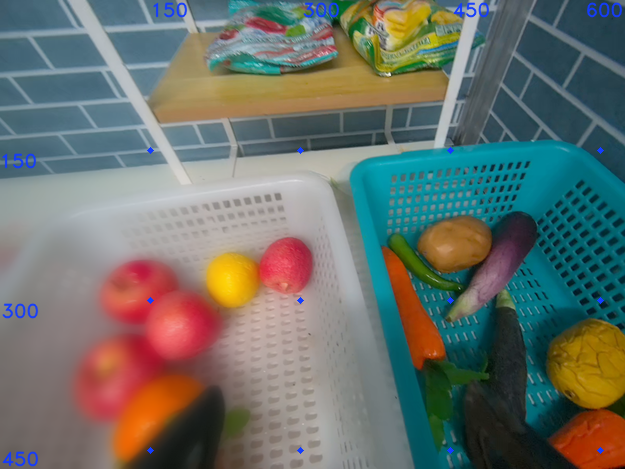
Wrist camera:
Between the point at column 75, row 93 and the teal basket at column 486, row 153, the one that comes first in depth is the teal basket at column 486, row 153.
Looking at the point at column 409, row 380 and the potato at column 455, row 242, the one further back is the potato at column 455, row 242.
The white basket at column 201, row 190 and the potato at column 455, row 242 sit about 27.2cm from each other.
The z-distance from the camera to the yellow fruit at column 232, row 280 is 27.0cm.
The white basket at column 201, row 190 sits 27.7cm from the camera.
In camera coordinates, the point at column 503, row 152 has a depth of 27.9cm.
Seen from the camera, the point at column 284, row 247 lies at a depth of 27.7cm.
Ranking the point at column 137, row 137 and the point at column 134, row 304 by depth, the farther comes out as the point at column 137, row 137.
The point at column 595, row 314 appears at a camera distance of 24.4cm.
